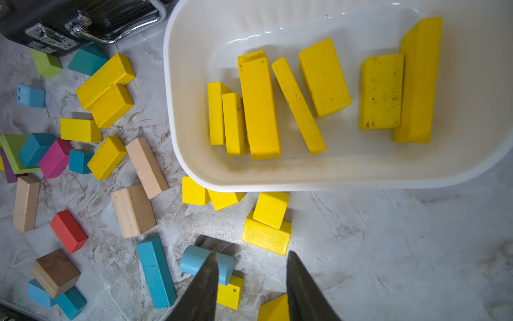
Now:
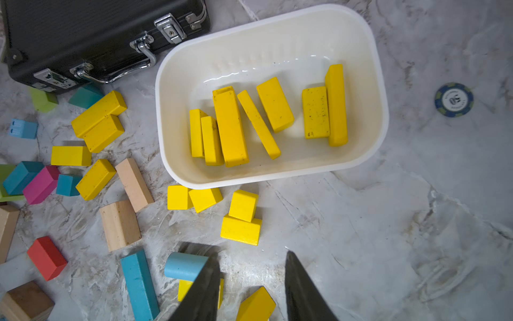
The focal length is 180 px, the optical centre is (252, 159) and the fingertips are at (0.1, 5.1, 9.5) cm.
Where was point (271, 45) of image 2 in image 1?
out of view
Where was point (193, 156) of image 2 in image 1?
[212, 144]
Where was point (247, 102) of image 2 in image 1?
[285, 75]
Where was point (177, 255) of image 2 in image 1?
[192, 249]
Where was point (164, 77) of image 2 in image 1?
[173, 37]
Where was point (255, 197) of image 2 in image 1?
[286, 201]
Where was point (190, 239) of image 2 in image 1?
[207, 233]
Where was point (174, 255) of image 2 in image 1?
[189, 250]
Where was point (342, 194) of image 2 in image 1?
[401, 206]
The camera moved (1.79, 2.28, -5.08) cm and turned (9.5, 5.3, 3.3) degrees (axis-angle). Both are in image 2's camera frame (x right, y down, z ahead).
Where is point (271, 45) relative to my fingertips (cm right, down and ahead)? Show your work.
Same point in image 1: out of view, so can't triangulate
Depth: about 22.6 cm
Right of the camera: about 2.4 cm
Down from the camera: about -13.3 cm
From the fingertips = (right, down, depth) - fingertips = (2.4, -13.3, 22.6) - (0.1, 5.1, 9.5) = (2.3, -18.4, 13.1) cm
Would the fingertips close on that exact spot? no
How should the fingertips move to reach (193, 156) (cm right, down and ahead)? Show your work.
Same point in image 1: (212, 144)
Lens distortion: small
With the camera's turn undone = (212, 144) rotated by (-9.5, -5.3, -3.3) degrees = (194, 177)
Parallax in y = 177 - 156 = 21 px
Pixels from centre = 177 - 159 = 18 px
Depth = (focal length * move down - pixels from centre * move ahead) / parallax = (180 * 2.28 - 18 * (-5.08)) / 21 = (410.4 - (-91.44)) / 21 = 501.84 / 21 = 23.9 cm
Right of the camera = (x - centre x) * depth / focal length = (193 - 252) * 23.9 / 180 = -7.8 cm
Down from the camera = (y - centre y) * depth / focal length = (156 - 159) * 23.9 / 180 = -0.4 cm
From the fingertips = (right, down, depth) - fingertips = (-7.8, -0.4, 23.9) - (0.1, 5.1, 9.5) = (-7.9, -5.5, 14.4) cm
Would the fingertips close on that exact spot? no
